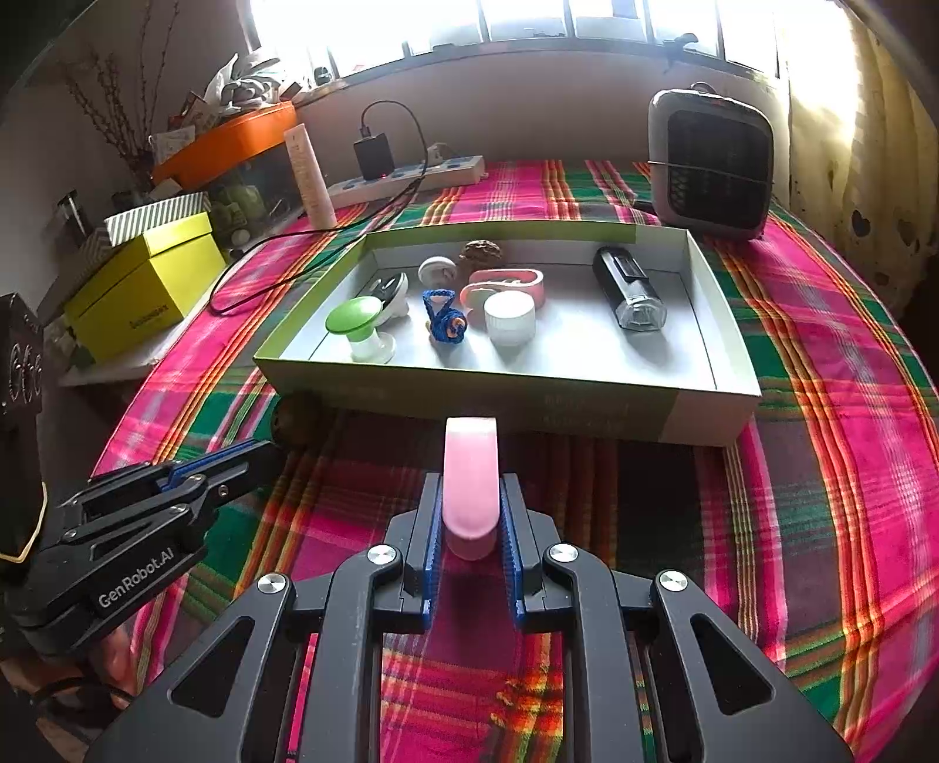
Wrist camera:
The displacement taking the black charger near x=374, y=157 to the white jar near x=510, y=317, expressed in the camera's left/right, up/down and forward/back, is 15.6 centimeters right, 30.3 centimeters down and 24.8 centimeters back.
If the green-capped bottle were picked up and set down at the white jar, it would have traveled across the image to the right.
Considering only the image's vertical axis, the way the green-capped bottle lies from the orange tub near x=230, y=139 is down.
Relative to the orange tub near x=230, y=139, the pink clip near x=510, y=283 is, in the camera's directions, 38.4 centimeters right, 32.2 centimeters down and 15.4 centimeters back.
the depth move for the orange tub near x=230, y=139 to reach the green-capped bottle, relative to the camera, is closer
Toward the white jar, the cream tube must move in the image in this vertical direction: down.
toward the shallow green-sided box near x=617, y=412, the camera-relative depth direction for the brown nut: closer
